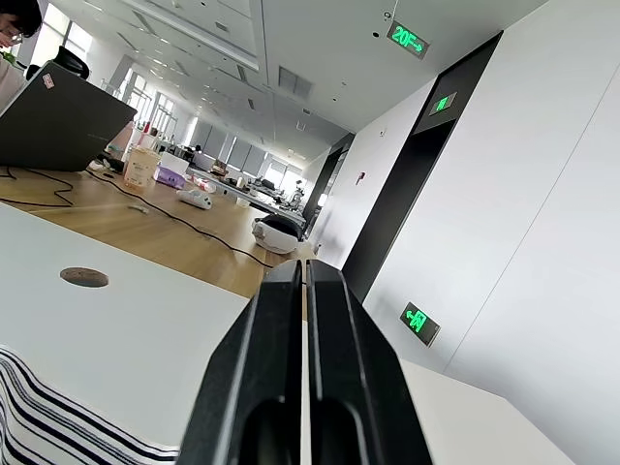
Q1. Where along the depth axis is the spot at (42, 177), counting from the camera? Answer in millimetres. Just the number.
A1. 603

Q2. Quick one: depth of the striped cloth? Answer in millimetres. Just the number. It may not be in the frame, in which case answer none.
A2. 179

Q3. So is the spot at (125, 210) further from the camera than 400 millimeters, would you say? Write 1 for yes and 0 for no.
A3. 1

